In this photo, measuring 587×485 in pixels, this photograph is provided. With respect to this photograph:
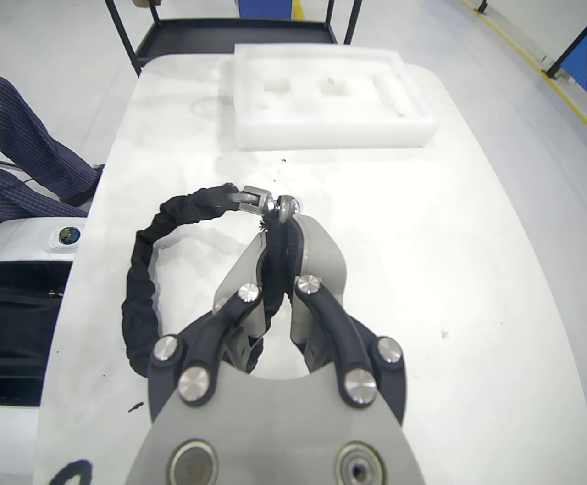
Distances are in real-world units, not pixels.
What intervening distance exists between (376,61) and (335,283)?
452mm

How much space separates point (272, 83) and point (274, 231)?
324 millimetres

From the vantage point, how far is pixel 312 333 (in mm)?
80

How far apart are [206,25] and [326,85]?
2.802 feet

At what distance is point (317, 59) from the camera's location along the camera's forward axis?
0.36m

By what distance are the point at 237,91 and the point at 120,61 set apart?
6.287ft

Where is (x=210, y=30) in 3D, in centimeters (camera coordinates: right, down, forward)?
(-30.3, -78.8, 79.9)

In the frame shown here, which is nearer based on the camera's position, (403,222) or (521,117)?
(403,222)

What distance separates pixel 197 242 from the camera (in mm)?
258

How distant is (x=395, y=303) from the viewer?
24.4 cm

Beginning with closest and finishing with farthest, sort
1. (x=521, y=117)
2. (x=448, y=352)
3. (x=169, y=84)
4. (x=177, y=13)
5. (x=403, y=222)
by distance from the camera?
(x=448, y=352), (x=403, y=222), (x=169, y=84), (x=521, y=117), (x=177, y=13)

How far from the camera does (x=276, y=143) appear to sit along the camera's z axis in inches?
12.38

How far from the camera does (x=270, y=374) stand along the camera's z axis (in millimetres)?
208

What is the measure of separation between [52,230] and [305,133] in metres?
0.63

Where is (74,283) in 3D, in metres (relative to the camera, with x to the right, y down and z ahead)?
(-0.236, 0.054, 0.228)

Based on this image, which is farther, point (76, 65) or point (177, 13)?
point (177, 13)

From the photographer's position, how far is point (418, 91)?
0.33 m

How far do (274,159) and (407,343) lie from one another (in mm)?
284

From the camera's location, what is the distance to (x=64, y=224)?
50.4 centimetres

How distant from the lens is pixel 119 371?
0.20m

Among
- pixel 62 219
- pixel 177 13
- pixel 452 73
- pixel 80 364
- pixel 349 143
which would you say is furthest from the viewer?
pixel 177 13

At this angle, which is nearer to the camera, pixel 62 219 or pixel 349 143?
pixel 349 143

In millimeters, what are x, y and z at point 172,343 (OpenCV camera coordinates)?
(-39, 36, 71)
